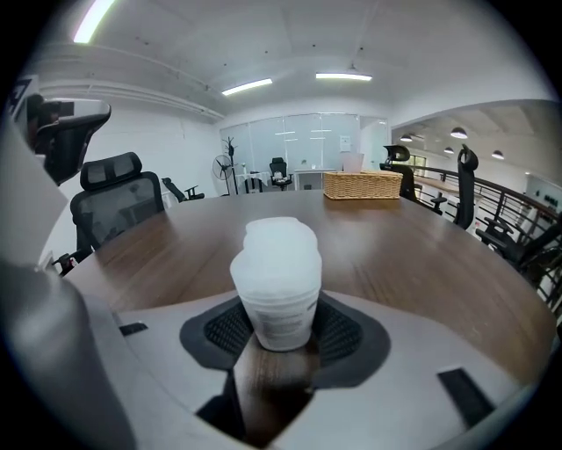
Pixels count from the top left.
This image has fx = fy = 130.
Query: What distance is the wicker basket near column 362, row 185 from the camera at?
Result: about 40.2 cm
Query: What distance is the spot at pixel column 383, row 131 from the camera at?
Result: about 287.1 cm
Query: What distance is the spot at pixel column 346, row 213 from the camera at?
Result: about 32.0 cm
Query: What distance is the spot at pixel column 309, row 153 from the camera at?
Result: about 346.1 cm
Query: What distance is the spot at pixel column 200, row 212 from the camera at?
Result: about 44.8 cm
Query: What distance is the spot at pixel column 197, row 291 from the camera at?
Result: about 13.0 cm
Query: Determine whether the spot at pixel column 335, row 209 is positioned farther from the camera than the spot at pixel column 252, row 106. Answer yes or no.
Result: no
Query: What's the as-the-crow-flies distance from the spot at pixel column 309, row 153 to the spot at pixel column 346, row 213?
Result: about 376.0 cm
